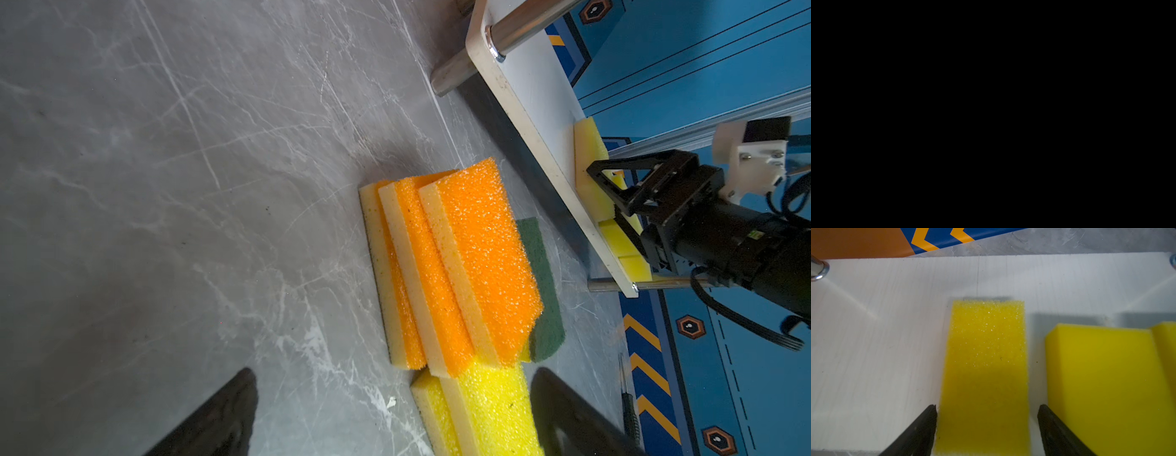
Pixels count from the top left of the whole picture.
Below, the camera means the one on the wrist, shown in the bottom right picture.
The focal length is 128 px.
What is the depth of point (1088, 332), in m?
0.098
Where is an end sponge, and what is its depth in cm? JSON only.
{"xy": [987, 346], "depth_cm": 10.7}
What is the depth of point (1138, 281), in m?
0.147
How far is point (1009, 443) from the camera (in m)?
0.087
